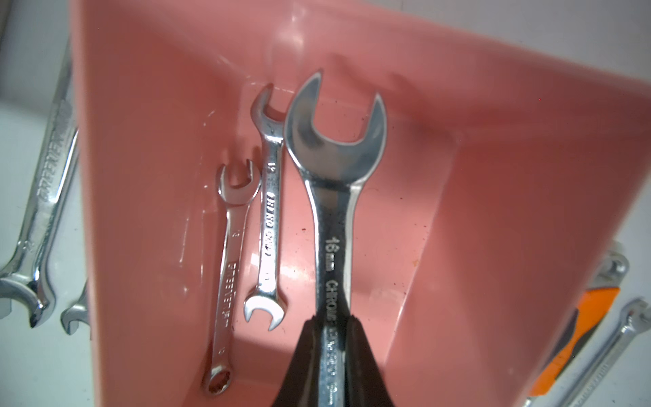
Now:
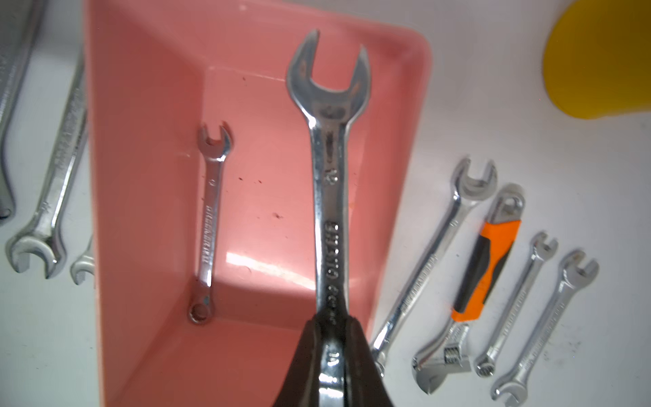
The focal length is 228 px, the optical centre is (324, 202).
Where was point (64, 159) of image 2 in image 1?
[50, 189]
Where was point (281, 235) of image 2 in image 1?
hidden
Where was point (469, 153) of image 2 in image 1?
hidden
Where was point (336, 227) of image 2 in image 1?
moved
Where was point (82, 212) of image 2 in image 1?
[74, 253]
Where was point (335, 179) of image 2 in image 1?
moved
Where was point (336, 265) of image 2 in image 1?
moved
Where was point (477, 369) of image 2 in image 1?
out of view
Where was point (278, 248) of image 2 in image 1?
hidden
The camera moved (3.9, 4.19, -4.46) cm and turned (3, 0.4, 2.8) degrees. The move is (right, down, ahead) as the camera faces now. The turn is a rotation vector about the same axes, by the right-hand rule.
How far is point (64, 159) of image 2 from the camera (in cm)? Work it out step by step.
In image 1: (50, 189)
Lens distortion: small
Corrected for the turn = (50, 189) rotated by (-3, -0.4, -2.8) degrees = (46, 214)
Shift in y = 214 - 159 = 55 px
Pixels from centre = 214 - 202 = 12 px
Depth = (focal length × move down - pixels from centre × move ahead) / shift = (228 × 4.19 - 12 × (-4.46)) / 55 = (955.32 - (-53.52)) / 55 = 1008.84 / 55 = 18.3 cm
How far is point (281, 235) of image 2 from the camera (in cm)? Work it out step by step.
In image 1: hidden, so can't triangulate
Depth ≈ 21.0 cm
